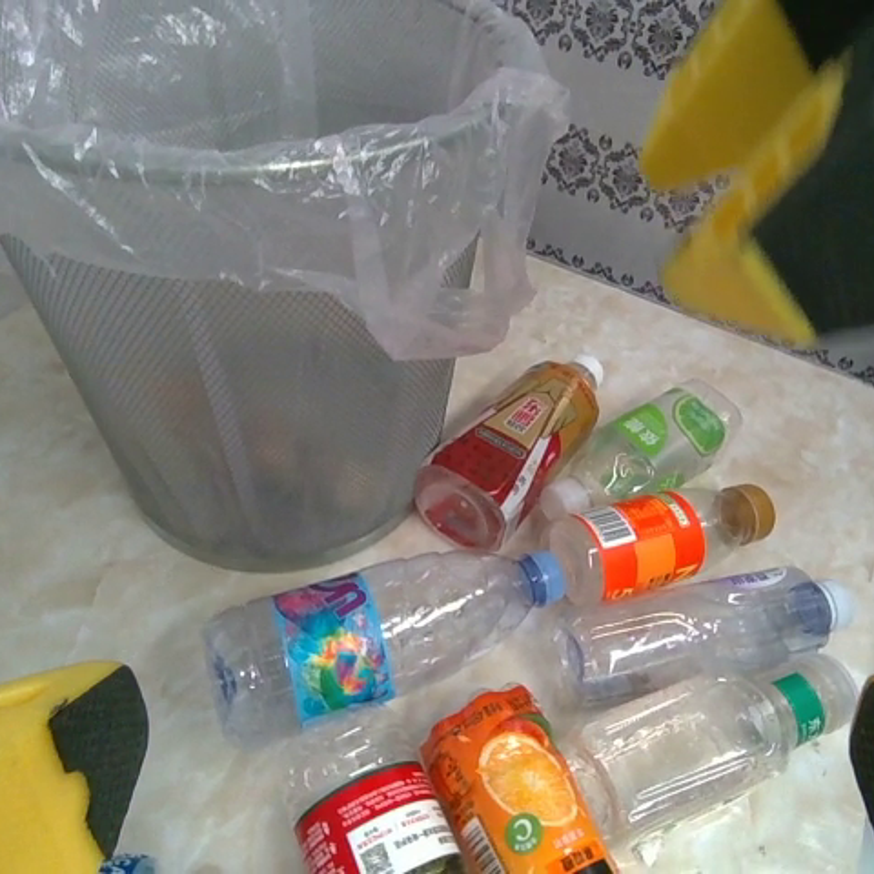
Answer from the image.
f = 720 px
Q: Which piece, right or left, would the brown cap seen at (745, 505) land in if the picture were sliced top to bottom at a point between the brown cap seen at (745, 505) and the red-labelled bottle seen at (481, 483)?
A: right
Q: Exchanging the orange-label bottle seen at (507, 787) with the brown cap seen at (745, 505), does the brown cap seen at (745, 505) travel toward the image's right or left side?
A: left
